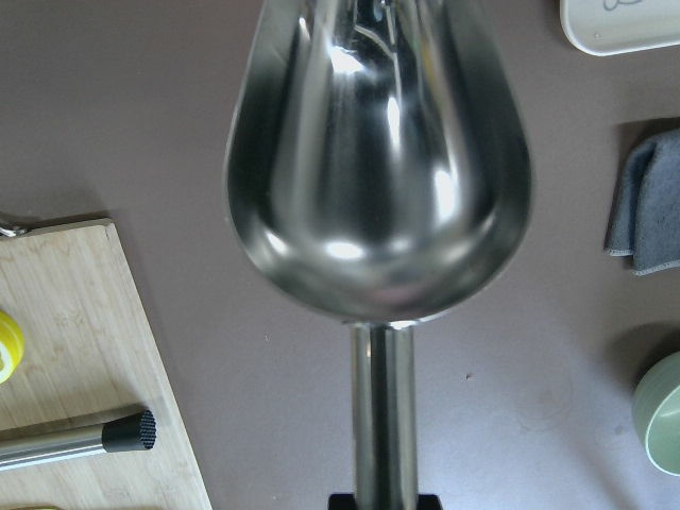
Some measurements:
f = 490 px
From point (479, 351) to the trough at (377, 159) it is 36.5 centimetres.
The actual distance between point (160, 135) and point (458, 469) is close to 42.9 centimetres.
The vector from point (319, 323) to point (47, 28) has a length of 29.2 centimetres.
